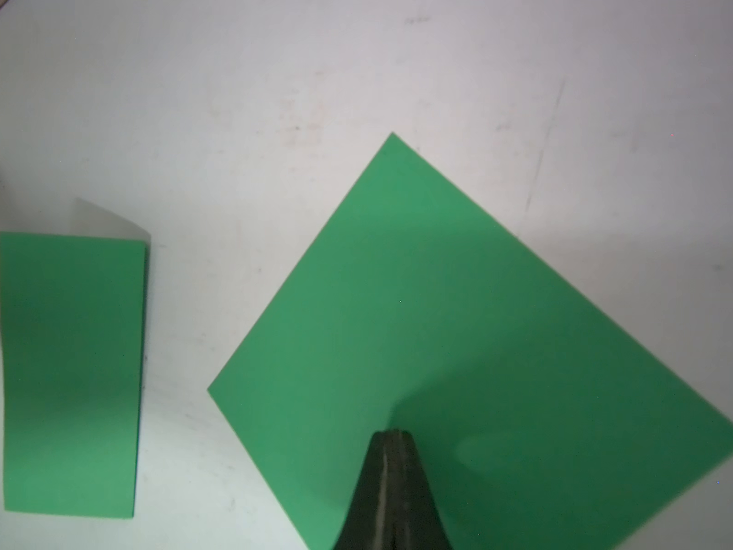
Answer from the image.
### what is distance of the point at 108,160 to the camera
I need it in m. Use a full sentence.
The range from the camera to the point at 108,160 is 0.157 metres.

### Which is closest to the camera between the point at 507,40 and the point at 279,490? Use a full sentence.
The nearer to the camera, of the point at 507,40 and the point at 279,490, is the point at 507,40.

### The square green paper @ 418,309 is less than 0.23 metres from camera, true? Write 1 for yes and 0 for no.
1

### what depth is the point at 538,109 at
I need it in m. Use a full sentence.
The distance from the camera to the point at 538,109 comes out to 0.084 metres.

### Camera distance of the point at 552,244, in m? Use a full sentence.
The range from the camera to the point at 552,244 is 0.083 metres.

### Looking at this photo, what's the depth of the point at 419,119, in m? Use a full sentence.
The distance between the lens and the point at 419,119 is 0.098 metres.

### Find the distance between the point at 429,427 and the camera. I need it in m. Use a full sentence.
The z-distance from the camera to the point at 429,427 is 0.098 metres.

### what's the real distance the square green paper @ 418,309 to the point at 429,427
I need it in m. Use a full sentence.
Measured in 3D, the distance from the square green paper @ 418,309 to the point at 429,427 is 0.035 metres.

